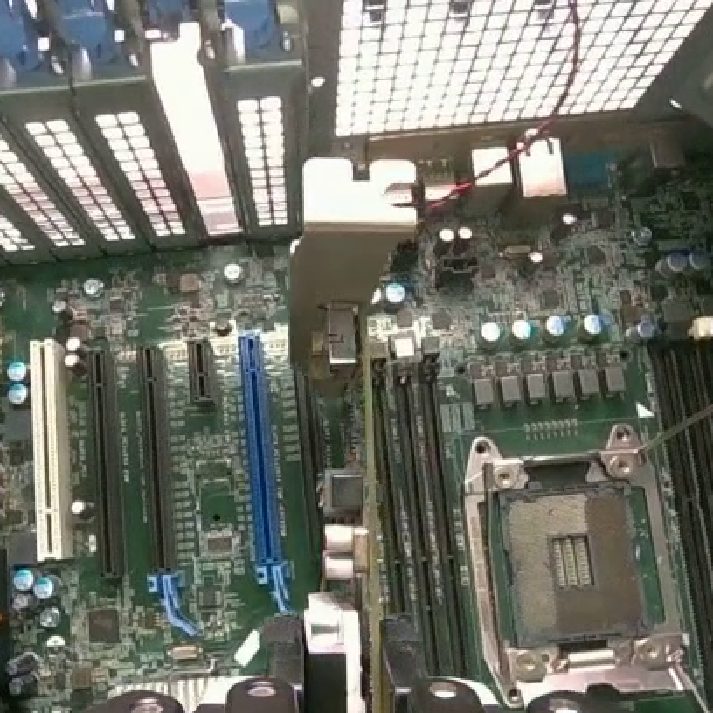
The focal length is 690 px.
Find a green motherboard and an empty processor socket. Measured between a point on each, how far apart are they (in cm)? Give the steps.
Green motherboard: at (200, 525), depth: about 27.0 cm
Empty processor socket: at (565, 558), depth: about 26.5 cm
Offset across the image: about 14.2 cm
Depth offset = 27.0 - 26.5 = 0.5 cm
Distance = sqrt(offset across the image^2 + depth offset^2) = sqrt(14.2^2 + 0.5^2) = 14.2 cm
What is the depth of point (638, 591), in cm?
26.1
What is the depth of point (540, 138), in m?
0.261
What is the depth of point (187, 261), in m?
0.287
